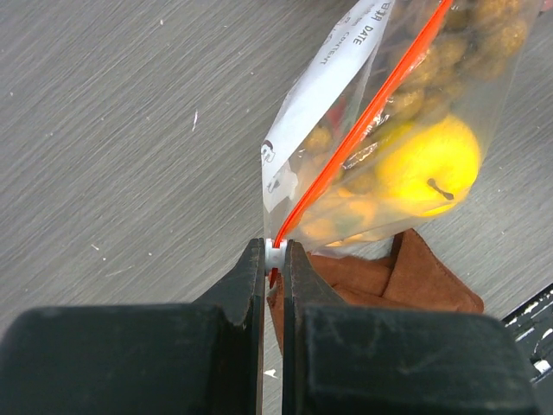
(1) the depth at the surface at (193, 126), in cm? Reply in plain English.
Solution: The scene depth at the surface at (193, 126) is 38.3 cm.
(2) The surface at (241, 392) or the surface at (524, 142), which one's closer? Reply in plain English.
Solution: In the depth comparison of the surface at (524, 142) and the surface at (241, 392), the closer one is the surface at (241, 392).
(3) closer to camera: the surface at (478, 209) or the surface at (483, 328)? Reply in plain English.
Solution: Of the surface at (483, 328) and the surface at (478, 209), the one nearer the lens is the surface at (483, 328).
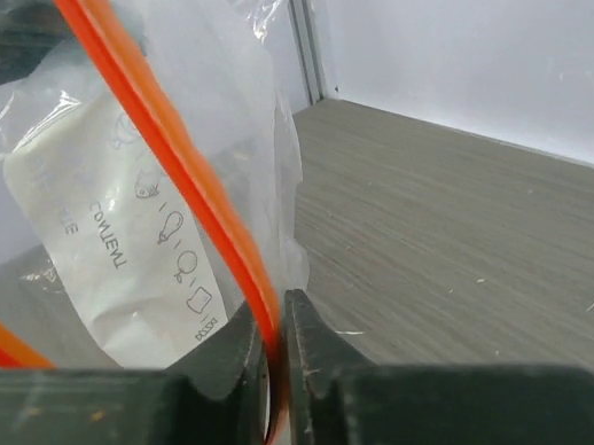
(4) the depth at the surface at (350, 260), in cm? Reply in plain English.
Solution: The scene depth at the surface at (350, 260) is 44.7 cm.
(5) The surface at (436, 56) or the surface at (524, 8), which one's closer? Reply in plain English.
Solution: In the depth comparison of the surface at (524, 8) and the surface at (436, 56), the closer one is the surface at (524, 8).
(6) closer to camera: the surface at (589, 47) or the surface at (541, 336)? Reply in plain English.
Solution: Of the surface at (541, 336) and the surface at (589, 47), the one nearer the lens is the surface at (541, 336).
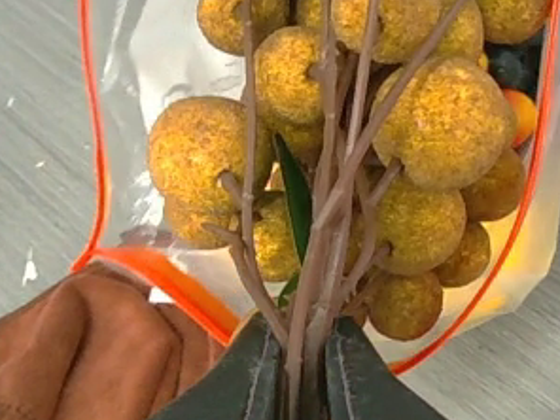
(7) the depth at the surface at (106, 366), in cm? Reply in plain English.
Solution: The scene depth at the surface at (106, 366) is 36.8 cm.
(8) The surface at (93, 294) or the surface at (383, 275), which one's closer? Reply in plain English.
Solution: In the depth comparison of the surface at (383, 275) and the surface at (93, 294), the closer one is the surface at (383, 275).
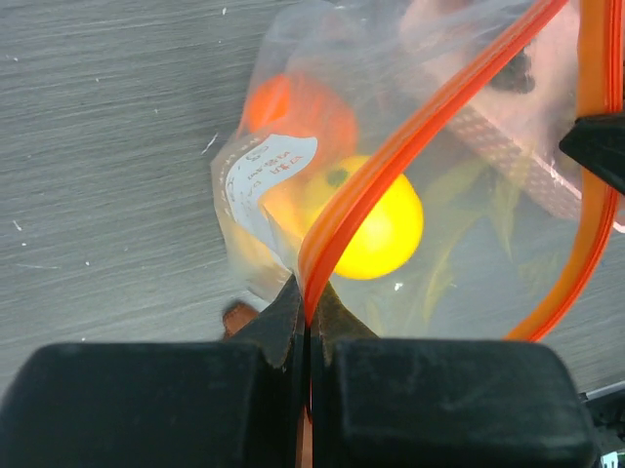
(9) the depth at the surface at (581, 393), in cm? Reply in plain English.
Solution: The scene depth at the surface at (581, 393) is 46.9 cm.
